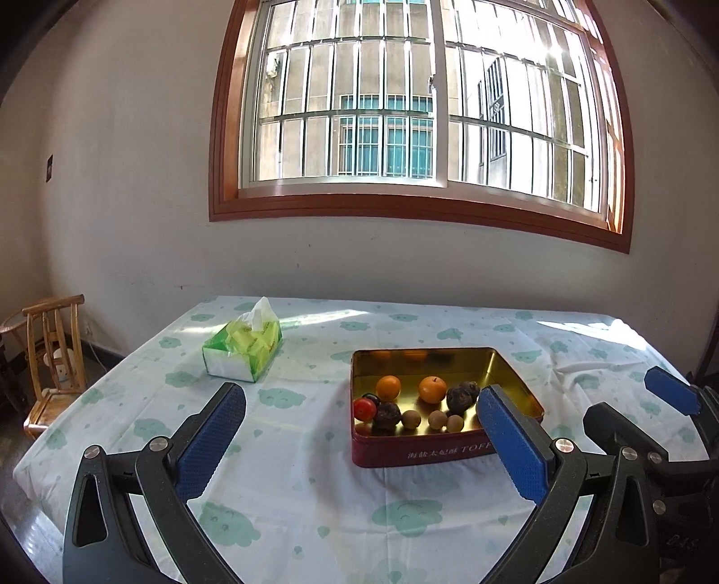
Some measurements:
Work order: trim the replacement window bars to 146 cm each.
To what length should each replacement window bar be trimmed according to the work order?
146 cm
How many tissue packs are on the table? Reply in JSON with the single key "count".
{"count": 1}
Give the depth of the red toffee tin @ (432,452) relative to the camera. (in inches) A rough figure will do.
10
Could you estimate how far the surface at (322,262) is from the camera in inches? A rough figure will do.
33
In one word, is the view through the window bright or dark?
Bright
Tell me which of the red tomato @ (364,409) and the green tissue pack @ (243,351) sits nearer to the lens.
red tomato
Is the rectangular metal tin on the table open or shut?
Open
